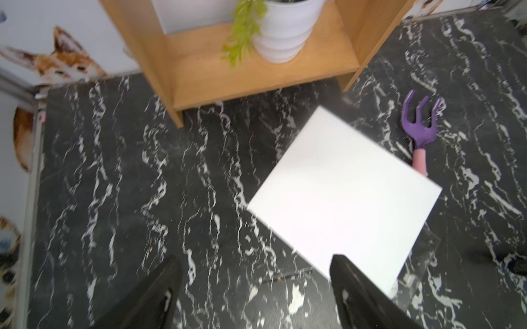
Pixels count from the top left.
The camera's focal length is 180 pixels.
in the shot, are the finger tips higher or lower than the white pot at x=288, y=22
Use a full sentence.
The finger tips are lower in the shot.
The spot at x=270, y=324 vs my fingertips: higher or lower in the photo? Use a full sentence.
The spot at x=270, y=324 is lower in the photo.
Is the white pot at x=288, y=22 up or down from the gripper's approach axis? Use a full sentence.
To aim directly at the white pot at x=288, y=22, the end effector must shift, in its own frame, up.
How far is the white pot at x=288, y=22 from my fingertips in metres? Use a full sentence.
Measured from the fingertips, the white pot is 0.266 m away.
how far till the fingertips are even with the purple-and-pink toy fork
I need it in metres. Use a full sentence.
Depth-wise, along the approach, the purple-and-pink toy fork lies in front of the fingers by 0.290 m.
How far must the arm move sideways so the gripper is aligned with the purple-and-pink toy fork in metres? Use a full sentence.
Centering the tool tip on the purple-and-pink toy fork calls for a sideways translation of 0.335 m right.
